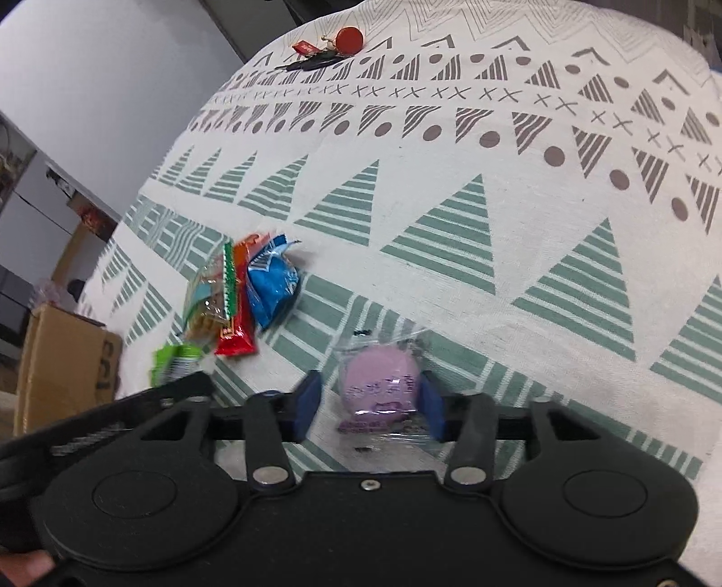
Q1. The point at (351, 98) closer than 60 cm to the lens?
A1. yes

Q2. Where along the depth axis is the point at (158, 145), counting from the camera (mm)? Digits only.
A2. 1112

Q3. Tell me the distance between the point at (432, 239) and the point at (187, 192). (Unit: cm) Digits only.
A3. 31.6

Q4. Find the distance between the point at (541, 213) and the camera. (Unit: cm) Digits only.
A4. 16.8

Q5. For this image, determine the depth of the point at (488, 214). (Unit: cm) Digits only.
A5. 18.0

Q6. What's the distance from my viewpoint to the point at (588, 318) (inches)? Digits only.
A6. 5.5

